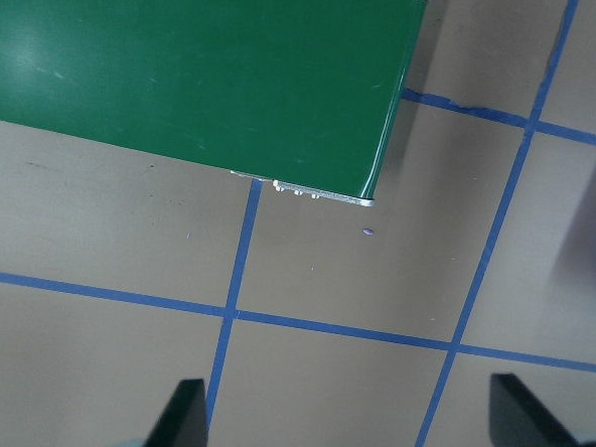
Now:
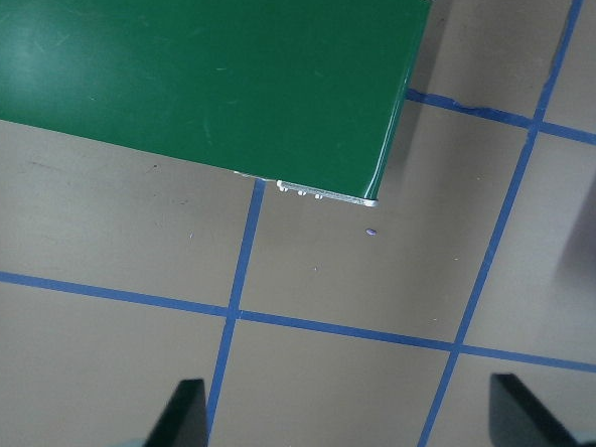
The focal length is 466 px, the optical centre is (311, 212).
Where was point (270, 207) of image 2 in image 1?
[267, 207]
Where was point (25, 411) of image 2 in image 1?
[23, 411]
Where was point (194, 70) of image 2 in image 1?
[190, 70]
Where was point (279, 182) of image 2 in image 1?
[275, 182]
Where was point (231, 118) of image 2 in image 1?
[226, 117]
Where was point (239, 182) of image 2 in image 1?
[235, 182]
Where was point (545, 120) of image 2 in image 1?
[541, 119]
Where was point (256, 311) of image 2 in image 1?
[253, 311]
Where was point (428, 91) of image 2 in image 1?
[424, 90]
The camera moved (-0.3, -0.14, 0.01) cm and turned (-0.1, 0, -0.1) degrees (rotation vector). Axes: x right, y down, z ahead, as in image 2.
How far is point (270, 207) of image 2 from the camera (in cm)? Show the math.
Same point in image 1: (267, 207)
Lens distortion: small
Corrected for the turn = (267, 207) rotated by (0.1, 0, 0.1) degrees = (267, 206)
Shift in x = 267 - 270 = -3 px, too small to triangulate
Depth by eye ≈ 42.8 cm
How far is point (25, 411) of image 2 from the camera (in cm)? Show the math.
Same point in image 1: (23, 411)
Lens distortion: small
Corrected for the turn = (23, 411) rotated by (0.1, 0, 0.1) degrees = (23, 410)
Shift in x = 23 - 25 = -2 px, too small to triangulate
Depth by eye ≈ 46.1 cm
